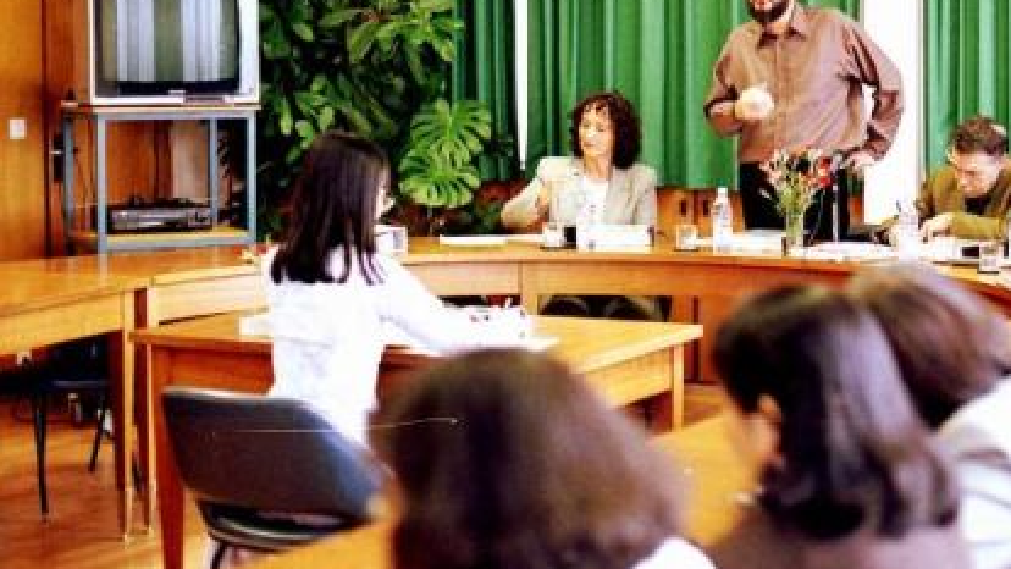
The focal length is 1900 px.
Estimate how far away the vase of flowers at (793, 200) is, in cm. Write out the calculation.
Opposite edges: (798, 152), (798, 250)
Actual size ≈ 32.3 cm
Apparent size = 250 − 152 = 98 px
Distance = focal length × actual size / apparent size = 1900 × 32.3 / 98 = 626.2 cm
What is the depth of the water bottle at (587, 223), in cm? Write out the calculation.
Opposite edges: (591, 189), (579, 249)
Actual size ≈ 20.6 cm
Apparent size = √((591 − 579)² + (249 − 189)²) = 61 px
Distance = focal length × actual size / apparent size = 1900 × 20.6 / 61 = 641.6 cm
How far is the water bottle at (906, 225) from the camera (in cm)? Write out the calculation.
Opposite edges: (906, 201), (906, 258)
Actual size ≈ 18.3 cm
Apparent size = 258 − 201 = 57 px
Distance = focal length × actual size / apparent size = 1900 × 18.3 / 57 = 610.0 cm
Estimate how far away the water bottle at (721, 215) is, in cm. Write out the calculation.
Opposite edges: (720, 186), (722, 252)
Actual size ≈ 22.3 cm
Apparent size = √((722 − 720)² + (252 − 186)²) = 66 px
Distance = focal length × actual size / apparent size = 1900 × 22.3 / 66 = 642.0 cm
